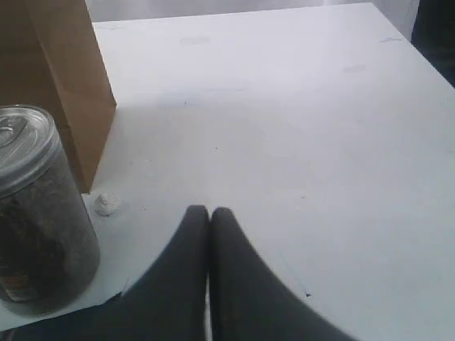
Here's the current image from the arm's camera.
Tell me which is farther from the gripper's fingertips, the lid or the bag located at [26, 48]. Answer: bag
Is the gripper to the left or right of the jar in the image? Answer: right
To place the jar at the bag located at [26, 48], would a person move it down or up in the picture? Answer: up
